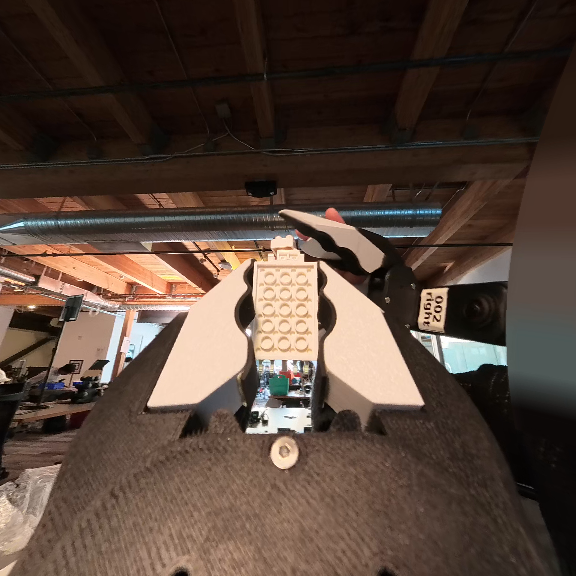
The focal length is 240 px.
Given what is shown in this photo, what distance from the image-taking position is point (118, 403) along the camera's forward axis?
0.206 feet

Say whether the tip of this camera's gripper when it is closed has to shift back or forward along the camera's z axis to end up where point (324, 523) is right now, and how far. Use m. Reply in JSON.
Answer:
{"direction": "back", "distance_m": 0.111}

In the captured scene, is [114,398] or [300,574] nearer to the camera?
[300,574]

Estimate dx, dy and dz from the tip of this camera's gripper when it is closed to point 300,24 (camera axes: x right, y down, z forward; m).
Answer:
(0.088, -1.850, 1.560)

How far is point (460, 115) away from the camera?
2295mm

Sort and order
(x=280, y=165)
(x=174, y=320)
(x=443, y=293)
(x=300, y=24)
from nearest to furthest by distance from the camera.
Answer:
(x=174, y=320), (x=443, y=293), (x=300, y=24), (x=280, y=165)

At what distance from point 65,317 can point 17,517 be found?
3103 millimetres

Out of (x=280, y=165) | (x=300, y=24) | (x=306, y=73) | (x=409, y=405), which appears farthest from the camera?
(x=280, y=165)

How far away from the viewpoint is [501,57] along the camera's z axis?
149.9 centimetres

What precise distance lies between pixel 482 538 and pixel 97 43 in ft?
9.471

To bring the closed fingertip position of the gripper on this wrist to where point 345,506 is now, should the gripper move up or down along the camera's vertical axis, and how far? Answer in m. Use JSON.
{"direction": "down", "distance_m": 0.054}

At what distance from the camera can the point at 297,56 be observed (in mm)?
1885

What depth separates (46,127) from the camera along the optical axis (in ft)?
8.220

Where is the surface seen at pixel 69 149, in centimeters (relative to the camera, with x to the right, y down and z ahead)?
(-237.0, -149.9, 261.7)

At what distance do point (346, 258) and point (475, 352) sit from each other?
20.387 ft

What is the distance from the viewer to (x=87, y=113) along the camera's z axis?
7.738ft

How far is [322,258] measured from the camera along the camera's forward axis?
0.752 feet

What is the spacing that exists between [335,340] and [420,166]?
2.693 metres

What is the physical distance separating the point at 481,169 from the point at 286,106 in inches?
74.12

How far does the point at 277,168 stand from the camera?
2.313m

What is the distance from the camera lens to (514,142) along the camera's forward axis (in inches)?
82.94

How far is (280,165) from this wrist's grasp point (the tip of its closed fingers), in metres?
2.465

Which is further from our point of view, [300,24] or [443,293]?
[300,24]

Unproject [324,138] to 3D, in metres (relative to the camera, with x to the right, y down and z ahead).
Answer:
(0.364, -1.479, 2.395)

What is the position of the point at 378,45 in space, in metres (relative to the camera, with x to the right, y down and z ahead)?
(0.681, -1.825, 1.819)

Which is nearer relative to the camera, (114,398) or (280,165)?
(114,398)

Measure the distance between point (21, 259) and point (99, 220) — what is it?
3759mm
